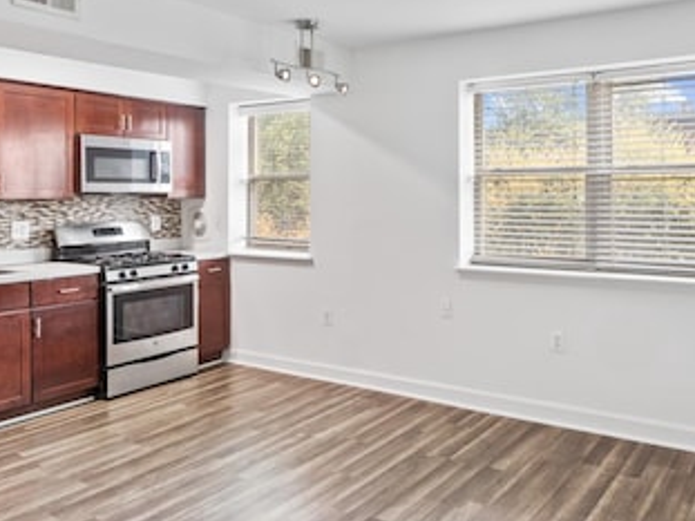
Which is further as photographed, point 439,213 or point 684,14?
point 439,213

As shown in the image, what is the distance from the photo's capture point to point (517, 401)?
14.3ft

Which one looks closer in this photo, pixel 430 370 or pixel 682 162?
pixel 682 162

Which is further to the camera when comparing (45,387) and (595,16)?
(45,387)

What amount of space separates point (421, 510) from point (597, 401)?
59.0 inches

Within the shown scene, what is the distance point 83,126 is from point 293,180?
5.21ft

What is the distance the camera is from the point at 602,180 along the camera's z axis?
4.00 metres

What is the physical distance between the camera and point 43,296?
464 cm

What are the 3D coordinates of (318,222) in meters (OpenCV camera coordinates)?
(-0.20, -0.30, 5.33)

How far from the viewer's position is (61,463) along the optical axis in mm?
3840

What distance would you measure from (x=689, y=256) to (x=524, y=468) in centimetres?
151

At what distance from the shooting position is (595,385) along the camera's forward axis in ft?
13.3

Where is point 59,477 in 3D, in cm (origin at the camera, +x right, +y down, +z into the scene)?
(-141, 106, 367)

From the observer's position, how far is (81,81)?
5008mm

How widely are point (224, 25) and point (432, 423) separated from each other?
2.72 metres

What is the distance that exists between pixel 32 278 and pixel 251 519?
7.71 feet

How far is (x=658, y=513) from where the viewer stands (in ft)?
9.89

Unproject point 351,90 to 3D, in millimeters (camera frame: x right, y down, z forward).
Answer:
(49, -1259, 4994)

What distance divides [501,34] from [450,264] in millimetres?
1553

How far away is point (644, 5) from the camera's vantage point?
3614mm

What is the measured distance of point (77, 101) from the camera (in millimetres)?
5053
